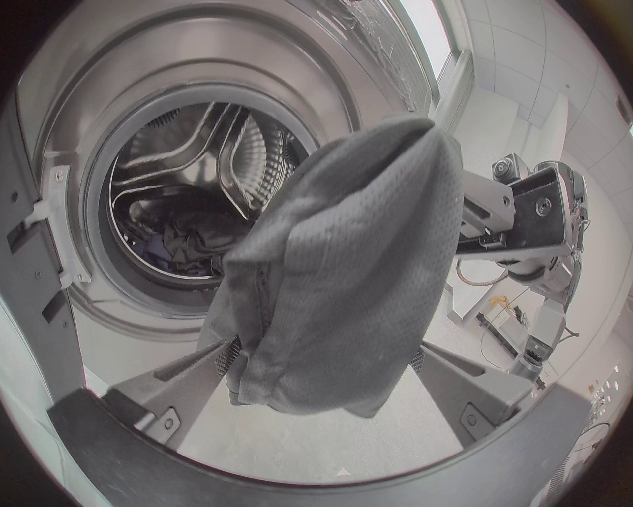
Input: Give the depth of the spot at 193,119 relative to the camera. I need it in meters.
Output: Approximately 0.258 meters.
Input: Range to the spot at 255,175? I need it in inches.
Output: Approximately 18.0 inches.
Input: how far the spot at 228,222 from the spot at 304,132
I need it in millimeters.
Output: Approximately 261 millimeters.
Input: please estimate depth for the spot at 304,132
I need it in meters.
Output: Approximately 0.169 meters.
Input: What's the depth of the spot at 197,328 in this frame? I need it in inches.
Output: Approximately 10.2 inches.
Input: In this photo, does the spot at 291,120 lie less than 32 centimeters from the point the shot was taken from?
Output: Yes.
